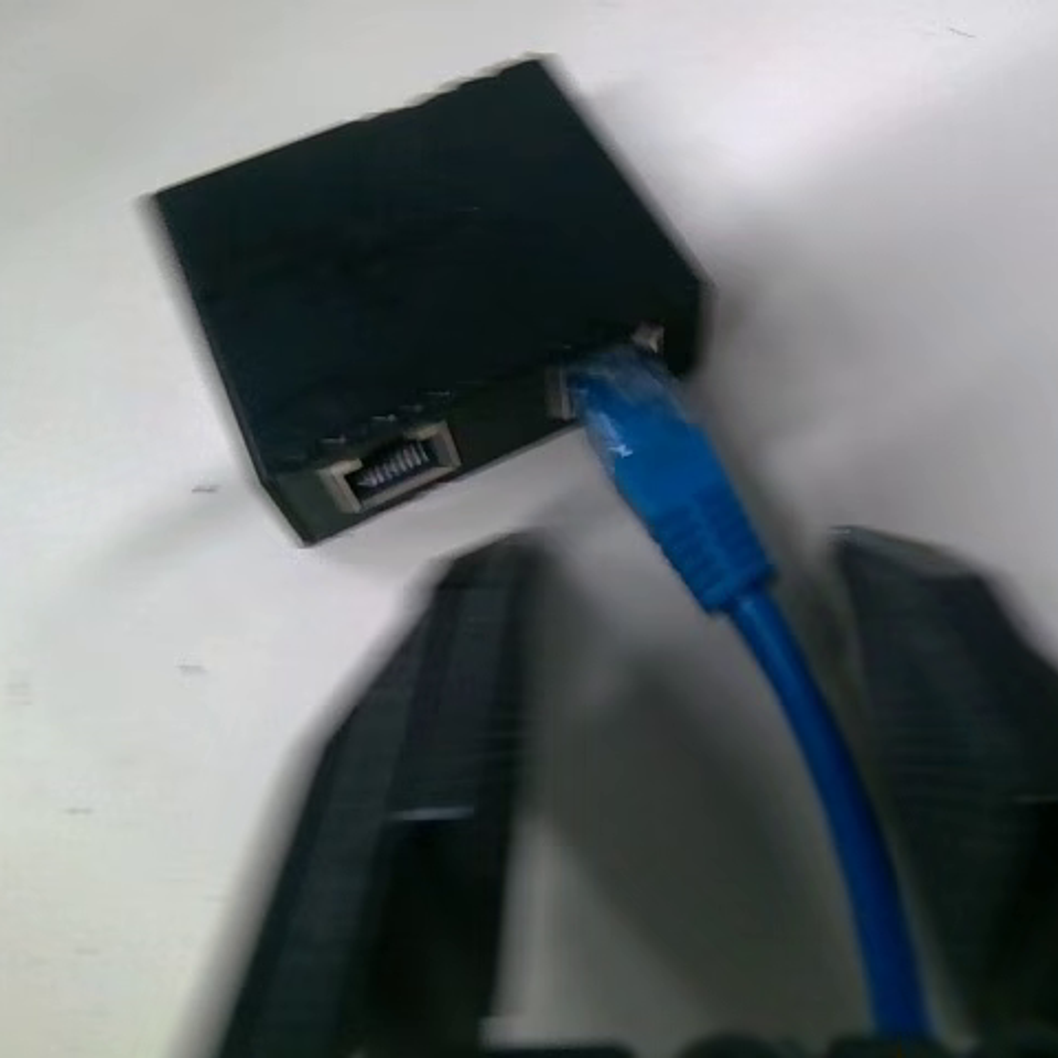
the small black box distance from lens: 4.0 in.
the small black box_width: 2.1 in.
